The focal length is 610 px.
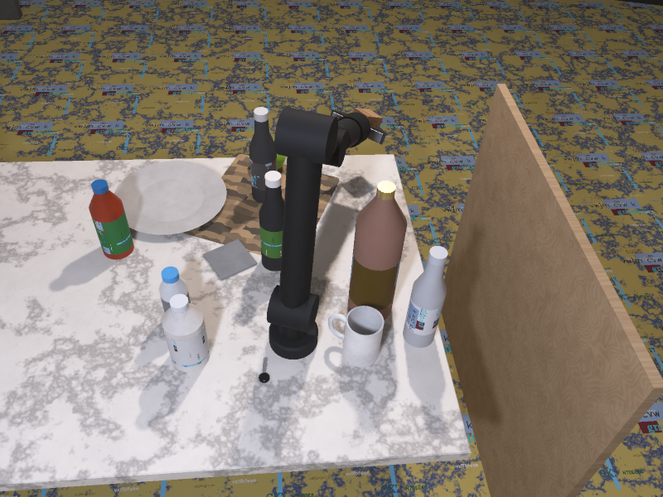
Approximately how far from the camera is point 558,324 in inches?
46.21

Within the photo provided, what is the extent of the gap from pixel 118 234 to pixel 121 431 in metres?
0.406

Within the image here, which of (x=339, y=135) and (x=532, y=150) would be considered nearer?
(x=339, y=135)

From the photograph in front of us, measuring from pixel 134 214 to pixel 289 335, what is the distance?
0.503 meters

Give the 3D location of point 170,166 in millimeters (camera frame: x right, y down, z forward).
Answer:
(-389, -197, 1465)

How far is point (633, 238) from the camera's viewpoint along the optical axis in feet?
7.553

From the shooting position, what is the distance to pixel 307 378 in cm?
109.3

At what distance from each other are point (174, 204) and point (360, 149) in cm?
135.5

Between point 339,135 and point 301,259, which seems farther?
point 339,135

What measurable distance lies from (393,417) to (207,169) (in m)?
0.752

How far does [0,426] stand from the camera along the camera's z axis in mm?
1005

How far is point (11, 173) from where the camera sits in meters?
1.445

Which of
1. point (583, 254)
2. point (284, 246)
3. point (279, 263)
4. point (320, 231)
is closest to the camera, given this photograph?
point (284, 246)

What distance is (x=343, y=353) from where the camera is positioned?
1128 mm

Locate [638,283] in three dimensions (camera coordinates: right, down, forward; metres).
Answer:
(1.082, 0.124, 2.142)

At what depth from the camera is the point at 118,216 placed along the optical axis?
120.0 centimetres

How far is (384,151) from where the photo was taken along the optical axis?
102.83 inches

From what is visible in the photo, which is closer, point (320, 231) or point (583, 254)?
point (583, 254)

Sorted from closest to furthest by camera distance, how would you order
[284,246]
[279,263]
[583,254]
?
[284,246] → [583,254] → [279,263]

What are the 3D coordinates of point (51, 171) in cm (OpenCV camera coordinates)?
(-67.0, -18.4, 145.6)

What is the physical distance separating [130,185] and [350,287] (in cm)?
60.9

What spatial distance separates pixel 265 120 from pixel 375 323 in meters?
0.485

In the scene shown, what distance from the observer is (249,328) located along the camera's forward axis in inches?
45.79
